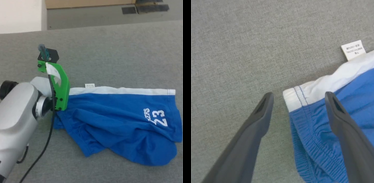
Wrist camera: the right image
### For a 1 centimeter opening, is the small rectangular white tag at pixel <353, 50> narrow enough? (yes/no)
No

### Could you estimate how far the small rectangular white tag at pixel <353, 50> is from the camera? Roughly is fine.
The depth is 6 inches.

